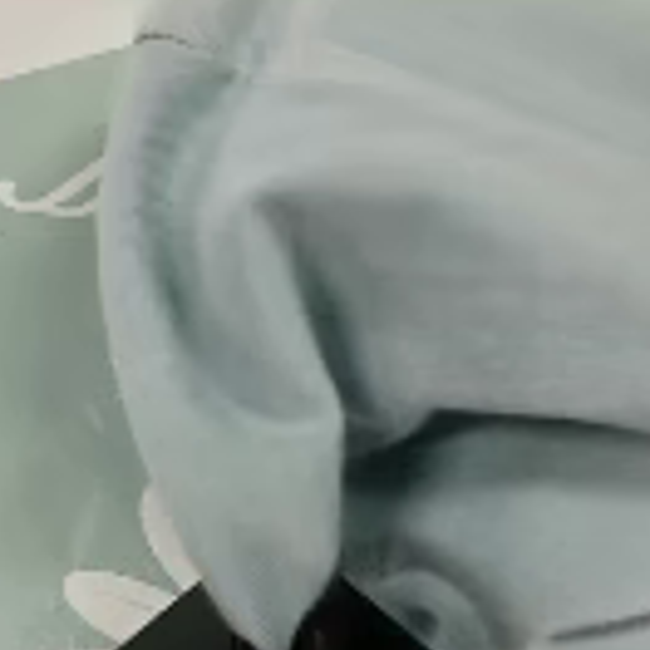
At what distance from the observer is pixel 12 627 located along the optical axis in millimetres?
217

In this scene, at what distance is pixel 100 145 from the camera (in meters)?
0.189

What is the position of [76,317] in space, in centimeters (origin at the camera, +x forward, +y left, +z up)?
(19.8, 4.2, 0.1)

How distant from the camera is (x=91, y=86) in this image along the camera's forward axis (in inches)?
7.31

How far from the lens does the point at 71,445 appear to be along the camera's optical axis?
0.676ft

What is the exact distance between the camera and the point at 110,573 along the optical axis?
0.707 ft

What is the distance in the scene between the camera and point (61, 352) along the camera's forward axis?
200 mm

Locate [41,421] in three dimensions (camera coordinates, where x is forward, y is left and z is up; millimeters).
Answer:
(204, 49, -17)

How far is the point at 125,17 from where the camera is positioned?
0.599 ft

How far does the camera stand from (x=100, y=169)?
19.0 centimetres

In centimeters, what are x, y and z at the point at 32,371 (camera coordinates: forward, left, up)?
(20.1, 5.0, -0.8)

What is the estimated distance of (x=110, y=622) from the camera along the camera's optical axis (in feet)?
0.718

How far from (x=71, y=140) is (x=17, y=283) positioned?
0.084 feet
